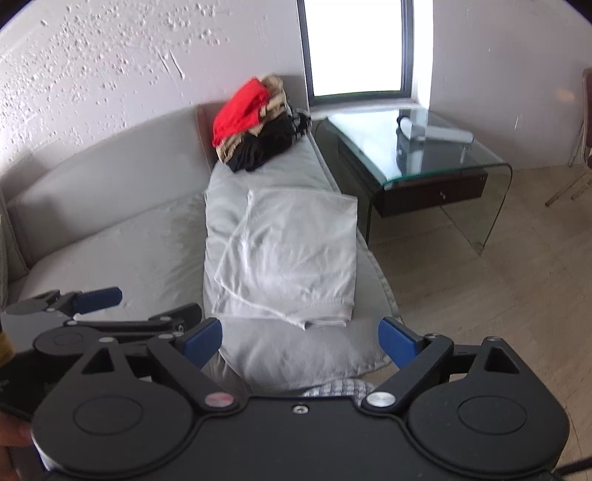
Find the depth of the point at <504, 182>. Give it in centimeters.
The picture puts the point at <504, 182> at a depth of 63.1cm.

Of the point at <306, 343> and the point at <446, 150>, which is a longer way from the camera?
Out of the point at <306, 343> and the point at <446, 150>, the one further from the camera is the point at <446, 150>.

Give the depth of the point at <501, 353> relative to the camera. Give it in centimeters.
The point at <501, 353> appears at a camera distance of 7.1cm.

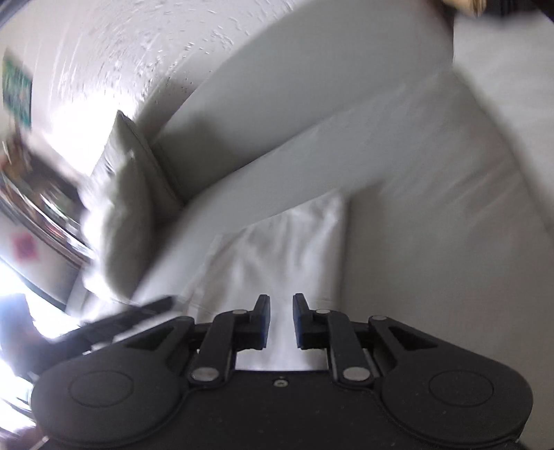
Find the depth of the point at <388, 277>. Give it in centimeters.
The picture puts the point at <388, 277> at a depth of 19.5cm.

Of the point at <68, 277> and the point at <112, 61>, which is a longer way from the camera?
Out of the point at <68, 277> and the point at <112, 61>, the one further from the camera is the point at <68, 277>.

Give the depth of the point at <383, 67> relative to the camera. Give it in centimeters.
The point at <383, 67> appears at a camera distance of 35.3cm.

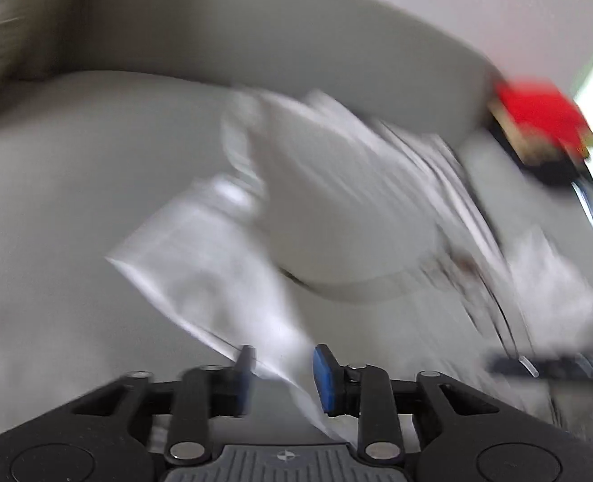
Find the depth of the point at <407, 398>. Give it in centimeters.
The picture puts the point at <407, 398> at a depth of 8.6cm.

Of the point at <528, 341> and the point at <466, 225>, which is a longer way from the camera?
Out of the point at <528, 341> and the point at <466, 225>, the one further from the camera is the point at <466, 225>.

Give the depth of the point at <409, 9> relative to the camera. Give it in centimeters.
The point at <409, 9> appears at a camera distance of 49.9cm.

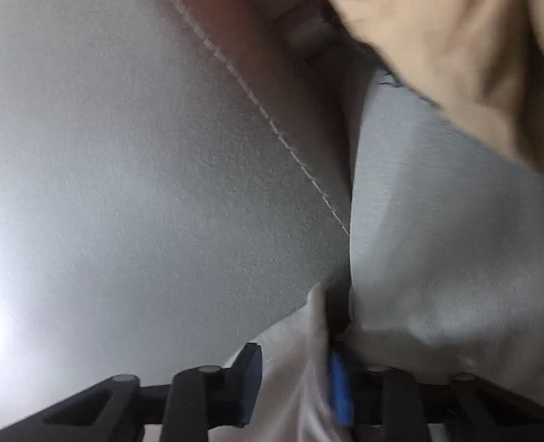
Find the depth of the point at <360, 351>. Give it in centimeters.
The picture puts the point at <360, 351> at a depth of 13.0cm.

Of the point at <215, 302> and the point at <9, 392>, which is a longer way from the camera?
Out of the point at <215, 302> and the point at <9, 392>, the one further from the camera is the point at <9, 392>.

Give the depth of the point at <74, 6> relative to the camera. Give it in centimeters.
The point at <74, 6> appears at a camera distance of 13.4cm.

